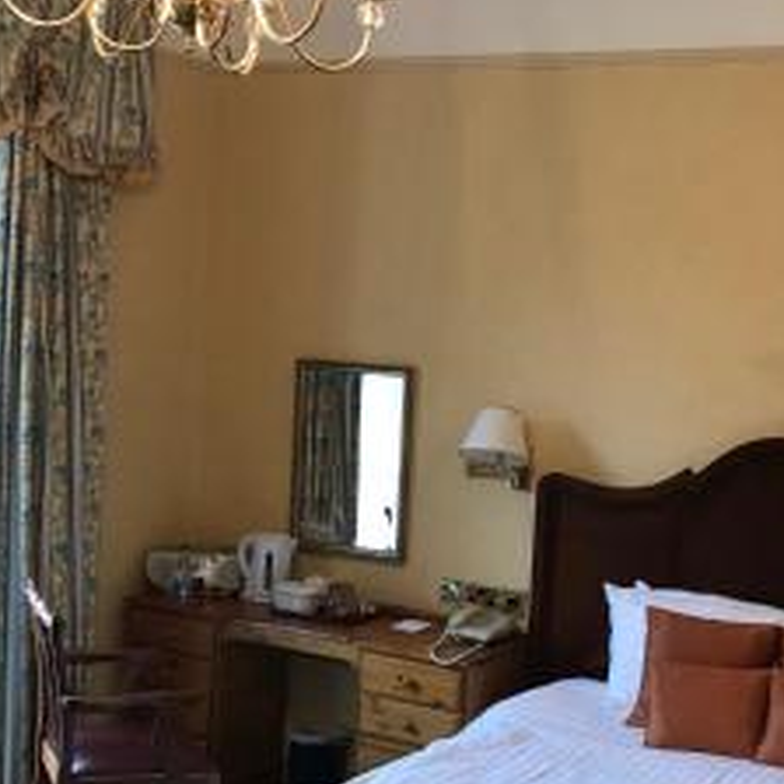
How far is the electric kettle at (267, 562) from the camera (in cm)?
465.6
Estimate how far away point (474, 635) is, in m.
4.277
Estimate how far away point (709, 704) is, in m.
3.613
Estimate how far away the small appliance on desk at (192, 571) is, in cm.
469.5
